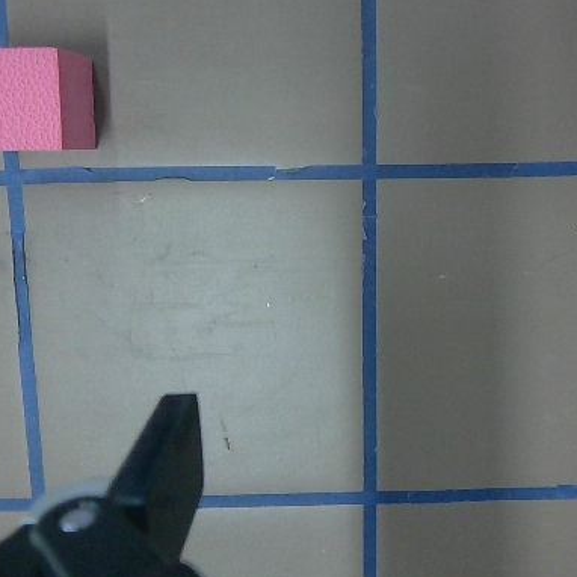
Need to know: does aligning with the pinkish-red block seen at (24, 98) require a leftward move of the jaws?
Yep
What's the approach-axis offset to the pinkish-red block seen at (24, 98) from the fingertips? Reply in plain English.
Along the tool axis, the pinkish-red block seen at (24, 98) sits beyond the tool tip by 264 mm.
